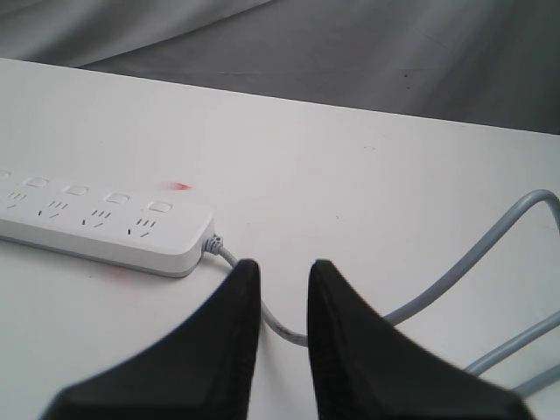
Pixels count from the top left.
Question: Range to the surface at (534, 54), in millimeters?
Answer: roughly 1124 millimeters

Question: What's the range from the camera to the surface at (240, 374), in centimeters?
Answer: roughly 7.5 centimeters

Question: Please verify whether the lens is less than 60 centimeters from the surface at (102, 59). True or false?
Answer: false

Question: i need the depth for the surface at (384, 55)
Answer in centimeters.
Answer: roughly 117.1 centimeters

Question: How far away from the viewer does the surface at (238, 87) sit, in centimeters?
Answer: roughly 127.3 centimeters

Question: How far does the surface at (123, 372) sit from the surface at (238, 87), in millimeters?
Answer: roughly 1259 millimeters

